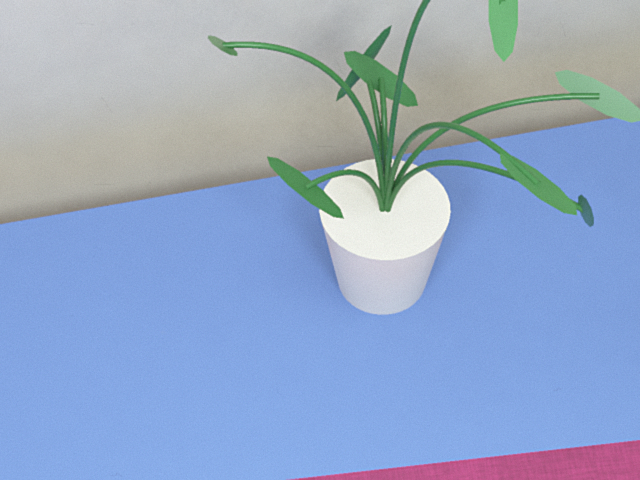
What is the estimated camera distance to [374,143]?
120.4cm

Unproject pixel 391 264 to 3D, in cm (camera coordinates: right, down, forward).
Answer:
(4.6, 1.6, 123.8)

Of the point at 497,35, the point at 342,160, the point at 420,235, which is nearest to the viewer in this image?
the point at 497,35

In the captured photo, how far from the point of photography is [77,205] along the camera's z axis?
1.451 metres

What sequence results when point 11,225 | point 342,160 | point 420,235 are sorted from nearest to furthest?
1. point 420,235
2. point 11,225
3. point 342,160

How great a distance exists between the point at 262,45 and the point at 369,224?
17.6cm

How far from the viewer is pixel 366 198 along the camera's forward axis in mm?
1264

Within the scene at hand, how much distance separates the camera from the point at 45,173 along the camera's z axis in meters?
1.415

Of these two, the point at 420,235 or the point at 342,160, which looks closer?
the point at 420,235

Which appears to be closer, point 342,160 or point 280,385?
point 280,385

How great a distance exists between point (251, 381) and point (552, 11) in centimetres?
36.2

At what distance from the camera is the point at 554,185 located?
42.02 inches

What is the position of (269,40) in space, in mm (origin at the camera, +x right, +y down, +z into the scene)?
(-36, -141, 1360)

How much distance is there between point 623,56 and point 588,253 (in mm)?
199

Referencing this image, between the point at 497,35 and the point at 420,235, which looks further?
the point at 420,235

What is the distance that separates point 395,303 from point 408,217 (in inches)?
2.64

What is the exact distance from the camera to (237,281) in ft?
4.325

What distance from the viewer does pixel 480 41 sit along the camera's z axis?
1410mm

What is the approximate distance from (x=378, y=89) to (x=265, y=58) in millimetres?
161

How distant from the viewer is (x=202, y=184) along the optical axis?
1465mm

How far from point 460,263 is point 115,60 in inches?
10.92

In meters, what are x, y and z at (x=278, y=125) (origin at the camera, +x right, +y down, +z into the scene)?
(-0.031, -0.085, 1.432)

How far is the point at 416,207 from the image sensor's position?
1.259m
